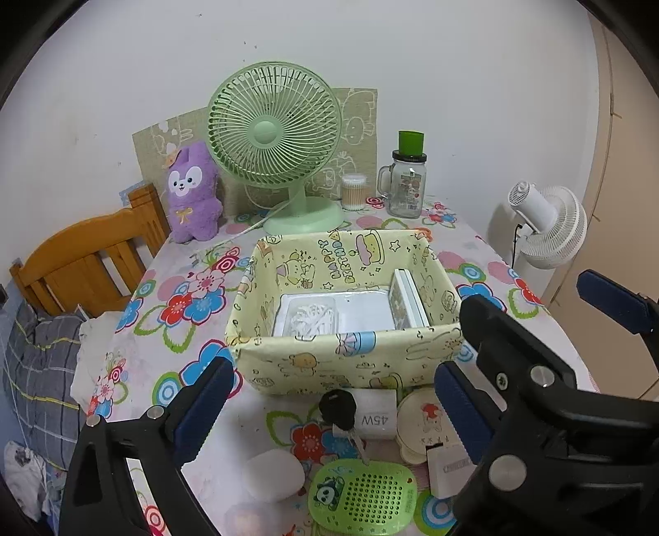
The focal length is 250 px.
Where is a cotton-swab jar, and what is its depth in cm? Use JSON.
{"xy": [354, 192], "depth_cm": 52.8}
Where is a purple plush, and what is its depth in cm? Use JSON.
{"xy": [192, 194], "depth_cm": 44.1}
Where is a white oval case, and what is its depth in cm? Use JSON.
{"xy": [272, 474], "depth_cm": 17.0}
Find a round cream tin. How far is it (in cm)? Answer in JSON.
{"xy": [420, 425], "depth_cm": 20.0}
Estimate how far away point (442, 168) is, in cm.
59.8
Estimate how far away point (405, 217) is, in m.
0.515
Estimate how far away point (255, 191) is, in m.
0.561
